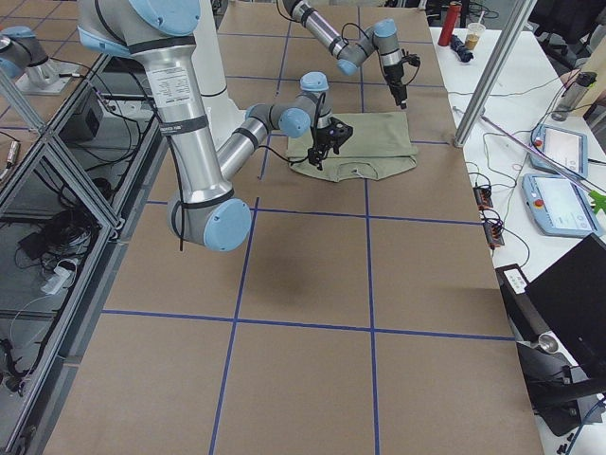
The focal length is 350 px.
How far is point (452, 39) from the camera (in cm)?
207.3
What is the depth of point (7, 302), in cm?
179.4
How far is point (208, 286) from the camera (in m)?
1.078
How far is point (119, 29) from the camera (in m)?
0.604
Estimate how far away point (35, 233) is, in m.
2.024
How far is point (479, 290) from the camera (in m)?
1.072
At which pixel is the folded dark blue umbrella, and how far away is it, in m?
(456, 45), 2.025 m
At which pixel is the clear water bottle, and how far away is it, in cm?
(574, 92), 164.3 cm
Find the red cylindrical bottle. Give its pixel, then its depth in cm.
(452, 16), 195.2 cm
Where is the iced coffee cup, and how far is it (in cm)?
(474, 31), 201.9 cm
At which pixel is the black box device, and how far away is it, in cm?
(86, 121), 243.0 cm
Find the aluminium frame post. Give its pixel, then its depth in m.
(519, 14), 1.016 m
